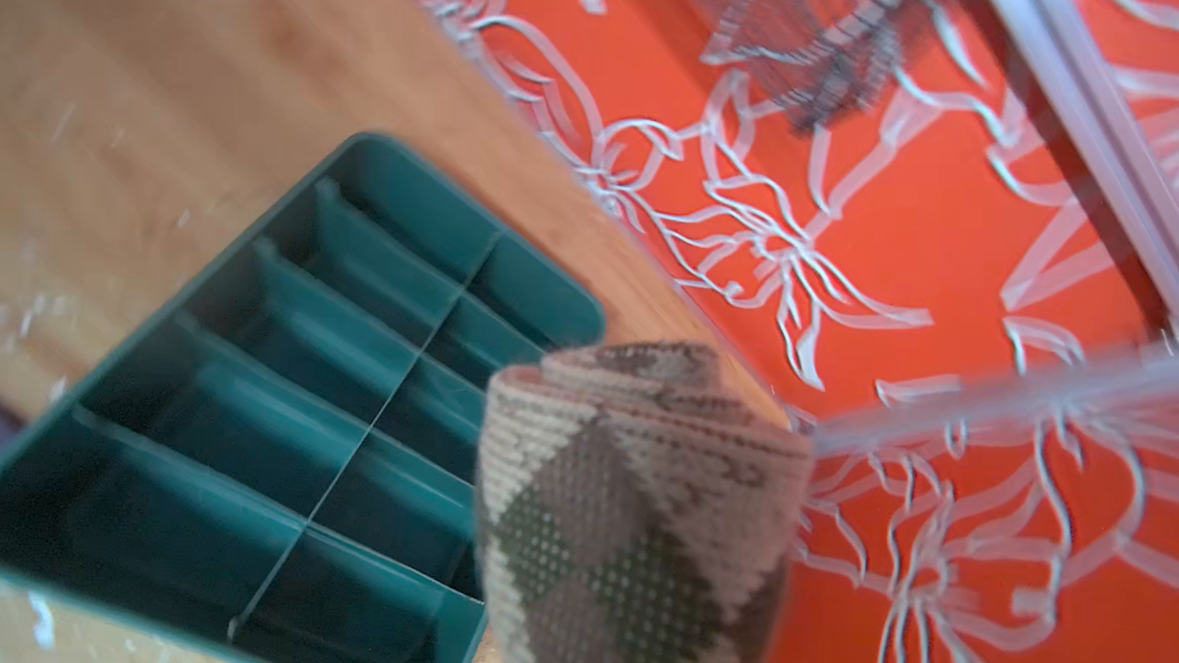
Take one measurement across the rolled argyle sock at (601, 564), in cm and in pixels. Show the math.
Actual size: about 4.3 cm
Opposite edges: (479, 564), (789, 564)
Size in pixels = 789 - 479 = 310 px
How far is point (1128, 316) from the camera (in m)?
0.424
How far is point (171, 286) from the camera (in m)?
0.317
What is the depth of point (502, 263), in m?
0.407
